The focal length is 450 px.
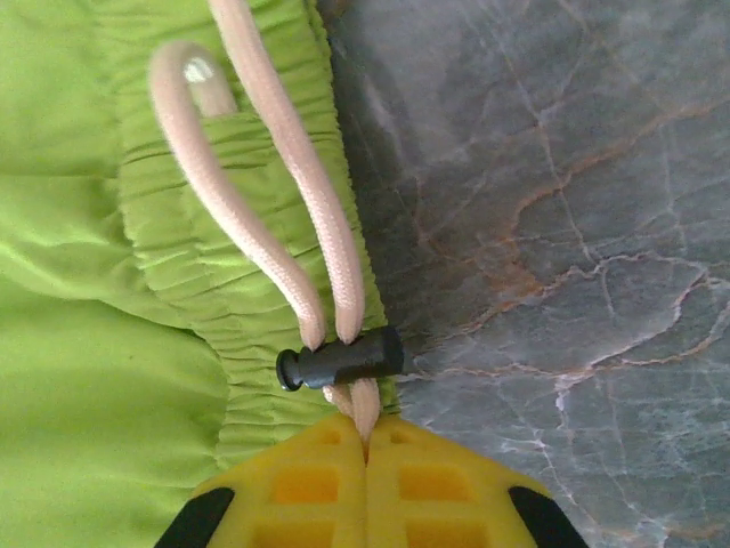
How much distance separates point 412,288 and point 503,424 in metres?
0.04

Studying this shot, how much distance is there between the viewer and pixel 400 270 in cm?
10.8

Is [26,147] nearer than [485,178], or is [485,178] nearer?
[485,178]

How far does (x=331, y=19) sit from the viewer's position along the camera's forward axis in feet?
0.30

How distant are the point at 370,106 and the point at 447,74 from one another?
0.057 ft

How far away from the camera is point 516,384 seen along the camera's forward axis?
0.361 ft

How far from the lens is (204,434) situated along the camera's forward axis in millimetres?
126

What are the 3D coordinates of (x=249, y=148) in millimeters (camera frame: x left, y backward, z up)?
(25, -92, 25)

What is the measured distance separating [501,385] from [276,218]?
0.224 ft

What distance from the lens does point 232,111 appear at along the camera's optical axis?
91 mm

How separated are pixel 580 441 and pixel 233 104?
11.3 centimetres

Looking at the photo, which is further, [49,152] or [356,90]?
[49,152]

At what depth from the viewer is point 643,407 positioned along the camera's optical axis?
0.336 ft

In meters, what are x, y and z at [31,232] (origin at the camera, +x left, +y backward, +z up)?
(0.088, -0.115, 0.010)

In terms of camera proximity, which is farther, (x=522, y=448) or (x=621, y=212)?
(x=522, y=448)

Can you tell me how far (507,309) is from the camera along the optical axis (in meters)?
0.10

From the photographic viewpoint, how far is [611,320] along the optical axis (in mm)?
97

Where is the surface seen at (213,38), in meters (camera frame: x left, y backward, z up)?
(0.032, -0.091, 0.048)

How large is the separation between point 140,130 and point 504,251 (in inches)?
3.45

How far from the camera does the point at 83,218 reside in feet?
0.37

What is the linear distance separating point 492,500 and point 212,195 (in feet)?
0.22
